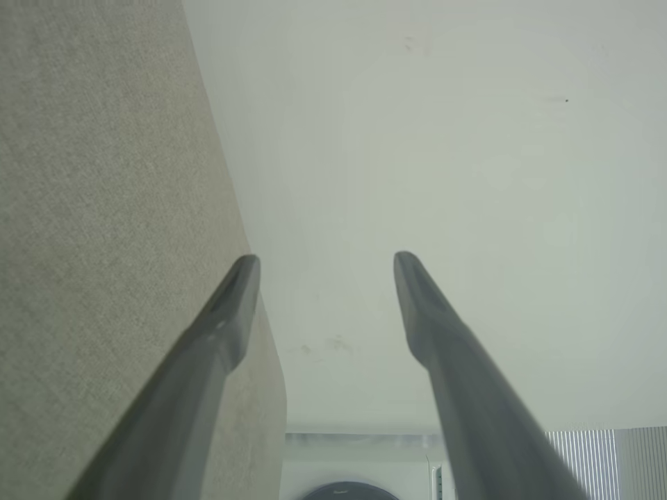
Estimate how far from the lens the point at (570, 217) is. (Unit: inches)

Looks like 26.5 inches.

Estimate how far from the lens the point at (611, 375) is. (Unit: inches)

Looks like 35.2 inches.

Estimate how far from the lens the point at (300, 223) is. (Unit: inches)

Looks like 27.5 inches.

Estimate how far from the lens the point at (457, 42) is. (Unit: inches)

Looks like 19.6 inches.

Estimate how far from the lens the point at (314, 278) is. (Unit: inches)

Looks like 31.1 inches.

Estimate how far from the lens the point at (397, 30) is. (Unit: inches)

Looks like 19.3 inches.

